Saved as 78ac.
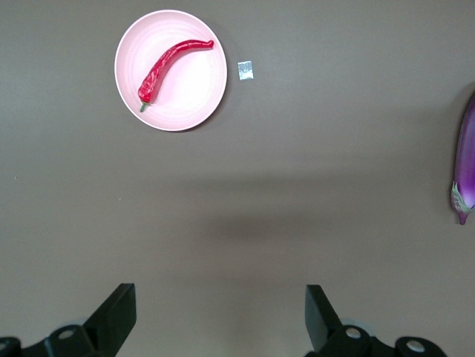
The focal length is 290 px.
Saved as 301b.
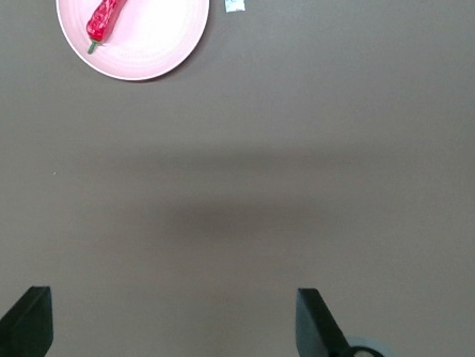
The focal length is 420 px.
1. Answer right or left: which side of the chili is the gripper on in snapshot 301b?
right
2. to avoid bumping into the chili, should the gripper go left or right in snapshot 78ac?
right
